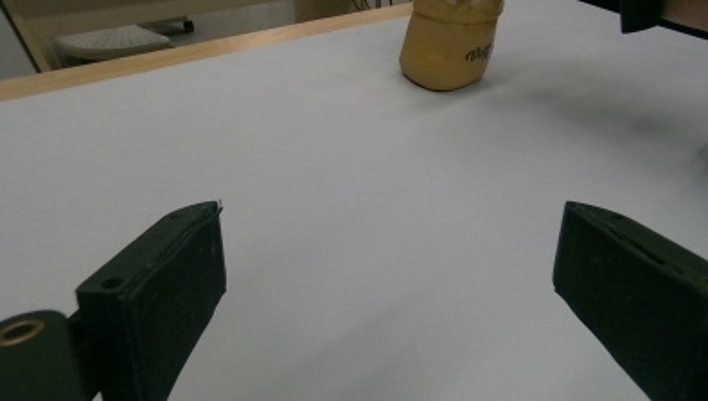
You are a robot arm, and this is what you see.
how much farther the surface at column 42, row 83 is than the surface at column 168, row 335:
12.1 inches.
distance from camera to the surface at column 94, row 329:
2.3 inches.
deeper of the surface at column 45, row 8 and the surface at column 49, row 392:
The surface at column 45, row 8.
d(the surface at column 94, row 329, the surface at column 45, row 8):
57.3 inches.
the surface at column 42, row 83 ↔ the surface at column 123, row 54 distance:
58.0 inches.
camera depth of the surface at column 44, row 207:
8.9 inches.
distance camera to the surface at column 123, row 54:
62.9 inches.
